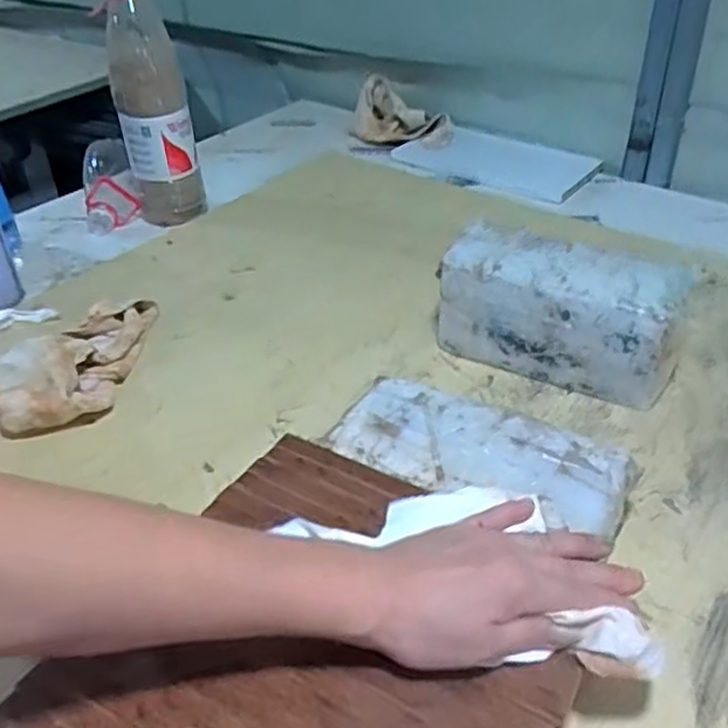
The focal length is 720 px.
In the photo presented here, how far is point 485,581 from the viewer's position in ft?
1.21

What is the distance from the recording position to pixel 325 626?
1.143 ft

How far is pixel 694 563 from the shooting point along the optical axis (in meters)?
0.50

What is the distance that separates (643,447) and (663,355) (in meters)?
0.08

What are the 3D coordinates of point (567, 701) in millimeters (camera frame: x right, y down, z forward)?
(103, 171, 365)

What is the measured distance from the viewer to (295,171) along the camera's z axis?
1023mm

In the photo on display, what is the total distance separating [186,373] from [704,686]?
487 millimetres

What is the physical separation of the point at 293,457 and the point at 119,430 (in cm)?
20.4

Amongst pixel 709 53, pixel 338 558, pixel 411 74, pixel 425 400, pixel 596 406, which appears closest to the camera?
pixel 338 558

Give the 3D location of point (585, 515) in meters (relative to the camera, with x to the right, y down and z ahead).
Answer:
(0.145, 0.099, 0.469)

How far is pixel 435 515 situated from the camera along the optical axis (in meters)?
0.44

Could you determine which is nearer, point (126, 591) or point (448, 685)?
point (126, 591)

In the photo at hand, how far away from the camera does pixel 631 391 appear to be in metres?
0.62

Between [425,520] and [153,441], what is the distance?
280mm

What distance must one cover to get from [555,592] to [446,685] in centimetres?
7.4

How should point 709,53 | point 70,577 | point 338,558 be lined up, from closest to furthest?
point 70,577 → point 338,558 → point 709,53

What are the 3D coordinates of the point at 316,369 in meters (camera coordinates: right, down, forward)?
(-0.044, 0.005, 0.671)

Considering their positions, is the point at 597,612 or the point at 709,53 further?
the point at 709,53

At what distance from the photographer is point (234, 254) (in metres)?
0.85

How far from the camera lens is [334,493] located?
19.05 inches

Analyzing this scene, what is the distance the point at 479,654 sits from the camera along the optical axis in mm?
368

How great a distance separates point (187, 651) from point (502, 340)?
0.38 metres

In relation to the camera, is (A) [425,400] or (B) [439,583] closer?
(B) [439,583]
